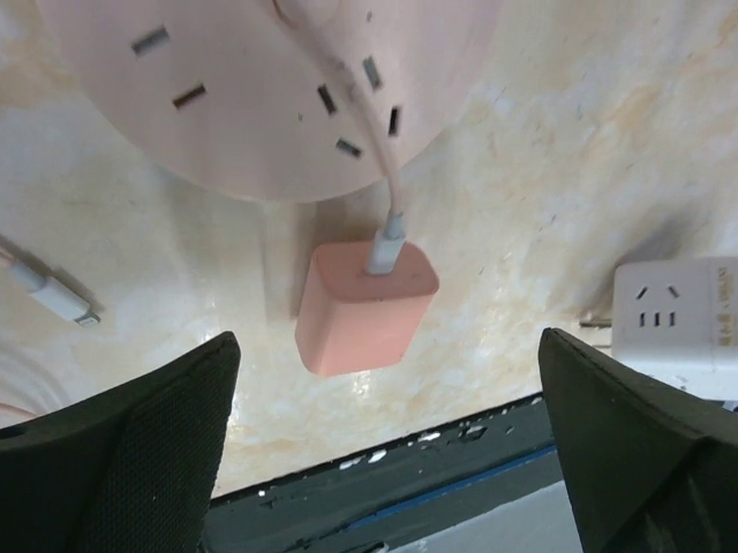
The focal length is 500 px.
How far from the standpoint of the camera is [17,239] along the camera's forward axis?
14.2cm

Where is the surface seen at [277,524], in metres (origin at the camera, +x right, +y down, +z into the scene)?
(-0.050, 0.137, 0.275)

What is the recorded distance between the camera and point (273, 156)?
0.404 feet

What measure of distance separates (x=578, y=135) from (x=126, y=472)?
7.43 inches

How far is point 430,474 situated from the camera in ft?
1.011

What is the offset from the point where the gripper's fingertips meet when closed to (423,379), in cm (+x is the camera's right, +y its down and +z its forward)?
(2.1, 3.3, 10.3)

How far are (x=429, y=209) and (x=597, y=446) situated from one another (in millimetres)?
108

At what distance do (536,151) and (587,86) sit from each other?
0.029 meters

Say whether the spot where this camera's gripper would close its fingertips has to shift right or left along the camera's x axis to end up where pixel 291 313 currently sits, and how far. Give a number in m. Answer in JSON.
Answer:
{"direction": "left", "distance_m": 0.037}

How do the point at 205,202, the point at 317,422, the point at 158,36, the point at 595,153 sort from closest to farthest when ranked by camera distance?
the point at 158,36 → the point at 205,202 → the point at 595,153 → the point at 317,422

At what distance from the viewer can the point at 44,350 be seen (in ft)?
0.541

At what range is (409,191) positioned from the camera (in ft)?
0.594

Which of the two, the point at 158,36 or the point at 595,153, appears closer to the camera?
the point at 158,36

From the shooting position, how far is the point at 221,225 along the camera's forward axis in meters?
0.162

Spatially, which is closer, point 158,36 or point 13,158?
point 158,36

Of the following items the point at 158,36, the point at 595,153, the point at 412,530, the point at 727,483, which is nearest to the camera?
the point at 727,483

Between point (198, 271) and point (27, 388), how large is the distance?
0.070 meters

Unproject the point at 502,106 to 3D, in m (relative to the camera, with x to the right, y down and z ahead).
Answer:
(0.047, -0.060, 0.174)

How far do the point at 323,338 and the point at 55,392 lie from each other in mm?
96

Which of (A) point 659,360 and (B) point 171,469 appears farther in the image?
(A) point 659,360

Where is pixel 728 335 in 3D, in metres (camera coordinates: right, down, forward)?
(0.155, 0.026, 0.206)

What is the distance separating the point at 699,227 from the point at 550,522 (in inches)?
11.93

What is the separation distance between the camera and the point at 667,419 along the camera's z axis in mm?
81

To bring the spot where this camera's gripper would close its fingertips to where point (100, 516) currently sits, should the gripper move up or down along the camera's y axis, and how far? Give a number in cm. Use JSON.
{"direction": "down", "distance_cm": 1.7}

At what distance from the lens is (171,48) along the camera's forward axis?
0.333 feet

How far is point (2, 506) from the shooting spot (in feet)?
0.189

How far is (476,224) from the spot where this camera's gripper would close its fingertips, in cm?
7.7
